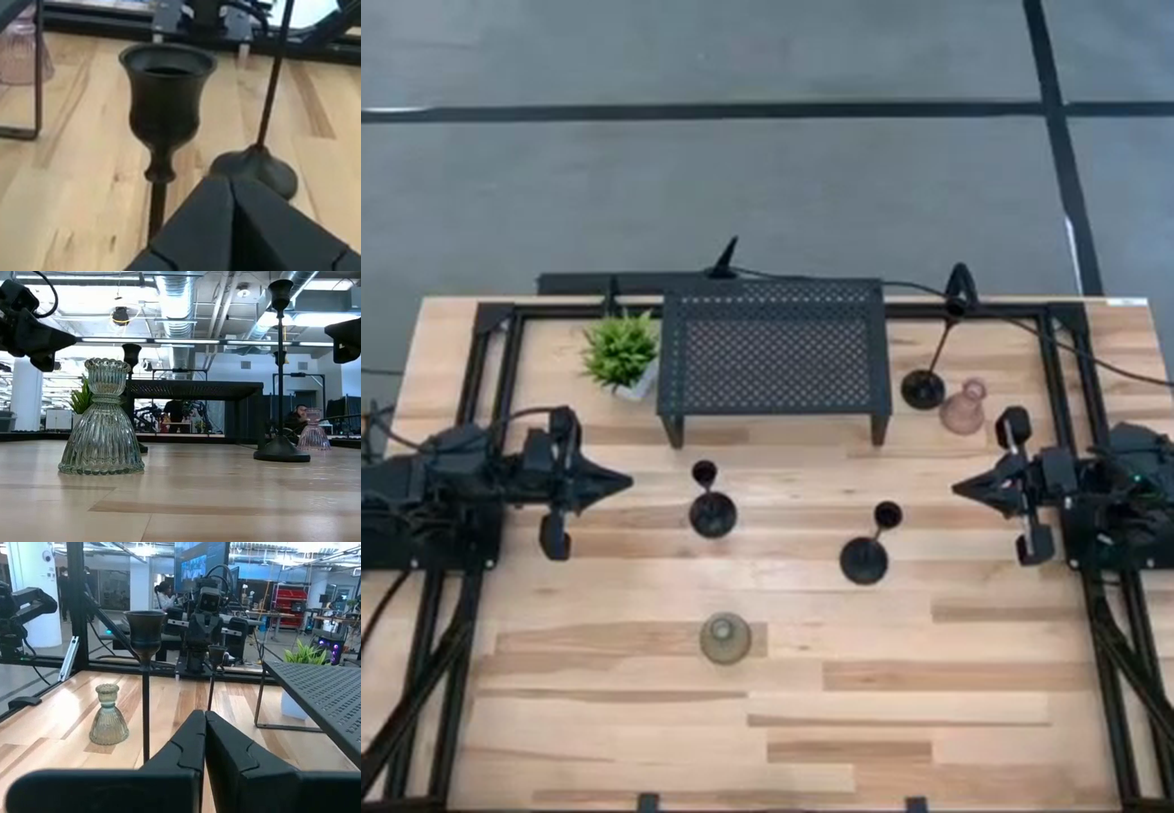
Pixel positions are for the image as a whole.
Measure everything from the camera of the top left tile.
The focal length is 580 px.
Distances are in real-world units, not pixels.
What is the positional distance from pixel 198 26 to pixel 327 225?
36.3cm

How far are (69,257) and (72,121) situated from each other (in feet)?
0.630

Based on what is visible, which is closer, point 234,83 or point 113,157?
point 113,157

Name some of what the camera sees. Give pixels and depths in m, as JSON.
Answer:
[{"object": "short black holder", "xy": [166, 98], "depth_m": 0.193}]

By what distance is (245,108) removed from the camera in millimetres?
600

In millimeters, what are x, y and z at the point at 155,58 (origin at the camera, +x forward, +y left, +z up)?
(207, 9, 28)

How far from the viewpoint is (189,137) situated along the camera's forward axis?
203mm

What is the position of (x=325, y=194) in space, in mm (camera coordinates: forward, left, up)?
(464, -115, -46)

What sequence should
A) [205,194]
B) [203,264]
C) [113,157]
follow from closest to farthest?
[203,264] < [205,194] < [113,157]

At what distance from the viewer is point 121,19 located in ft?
2.513

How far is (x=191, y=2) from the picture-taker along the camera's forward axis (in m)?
0.709

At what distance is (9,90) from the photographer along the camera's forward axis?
1.883 feet

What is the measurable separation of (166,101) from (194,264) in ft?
0.413

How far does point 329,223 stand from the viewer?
0.429 meters

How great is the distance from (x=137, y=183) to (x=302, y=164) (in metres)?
0.150

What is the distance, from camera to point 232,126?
0.557 meters

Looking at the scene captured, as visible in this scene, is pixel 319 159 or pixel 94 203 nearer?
pixel 94 203

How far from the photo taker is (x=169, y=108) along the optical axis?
0.639ft
